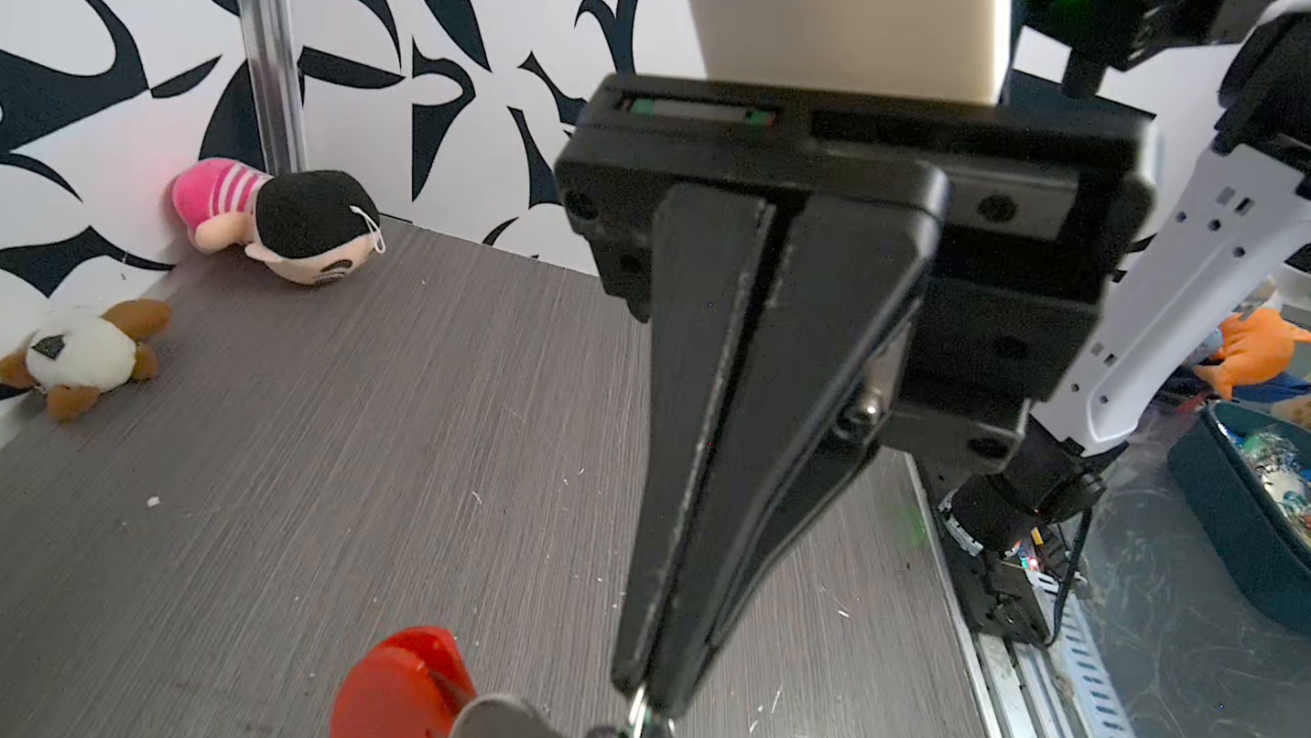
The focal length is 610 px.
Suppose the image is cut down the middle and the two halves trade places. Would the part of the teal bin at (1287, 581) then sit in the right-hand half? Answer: no
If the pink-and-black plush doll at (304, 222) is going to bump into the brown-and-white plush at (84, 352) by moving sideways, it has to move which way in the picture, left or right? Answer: left
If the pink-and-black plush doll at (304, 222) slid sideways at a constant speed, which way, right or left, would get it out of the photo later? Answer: right
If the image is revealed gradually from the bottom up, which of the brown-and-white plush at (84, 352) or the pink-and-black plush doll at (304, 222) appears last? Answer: the pink-and-black plush doll
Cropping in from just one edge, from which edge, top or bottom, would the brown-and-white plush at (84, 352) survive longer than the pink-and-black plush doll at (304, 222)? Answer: top
